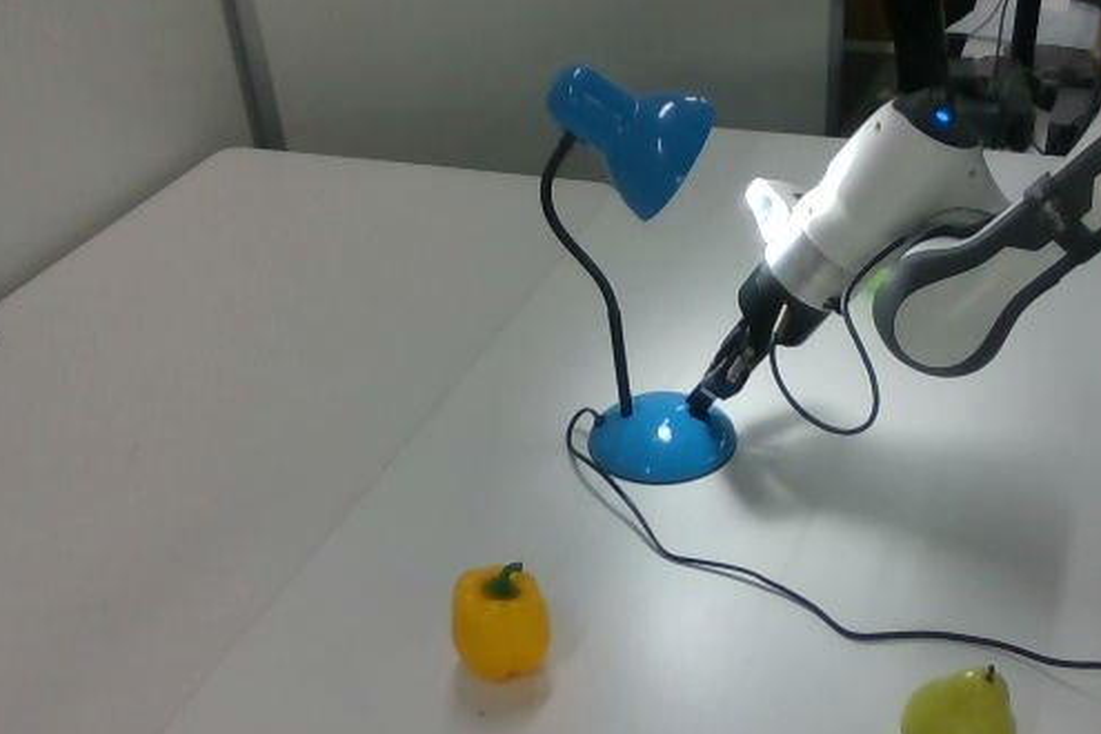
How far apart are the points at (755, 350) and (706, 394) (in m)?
0.09
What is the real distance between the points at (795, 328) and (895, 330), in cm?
14.9
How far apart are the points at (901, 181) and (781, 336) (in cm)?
18.1
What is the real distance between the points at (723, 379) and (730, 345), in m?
0.04
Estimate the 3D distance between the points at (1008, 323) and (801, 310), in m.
0.20
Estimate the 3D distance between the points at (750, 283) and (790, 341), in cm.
5.9
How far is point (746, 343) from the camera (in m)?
1.16
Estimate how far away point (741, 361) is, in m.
1.16
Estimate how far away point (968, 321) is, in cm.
97.7
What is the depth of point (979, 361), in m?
1.00
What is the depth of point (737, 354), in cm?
116.2
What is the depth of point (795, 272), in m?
1.10
